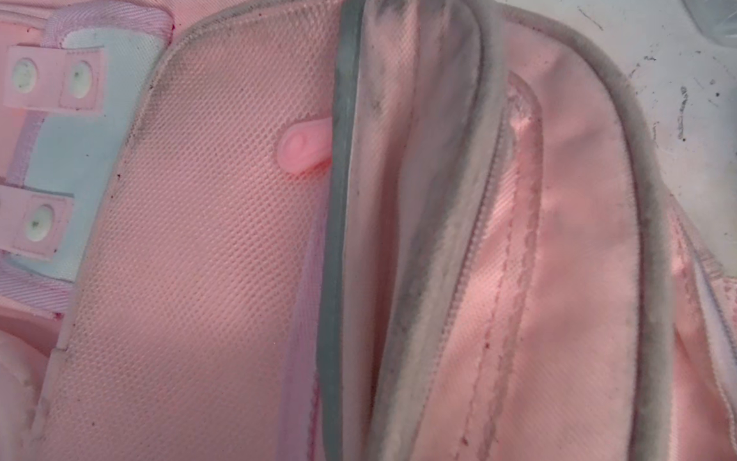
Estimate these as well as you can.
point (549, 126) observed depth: 0.108 meters
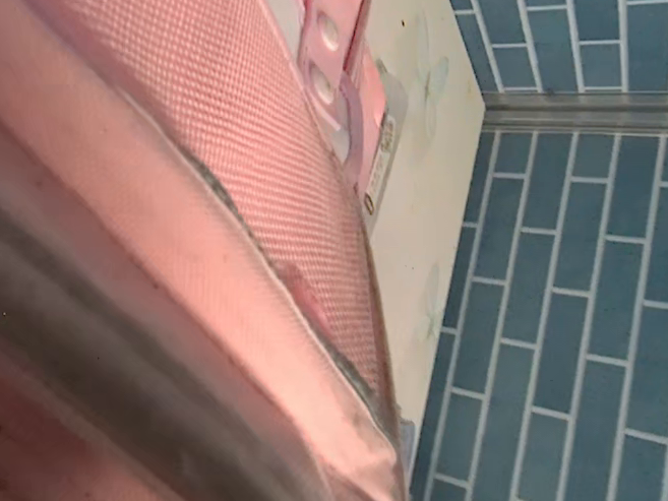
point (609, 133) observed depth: 0.898 meters
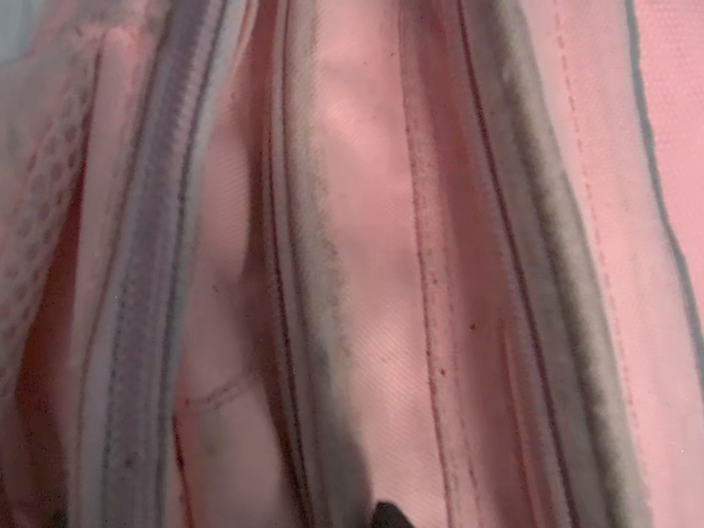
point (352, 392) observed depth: 0.092 meters
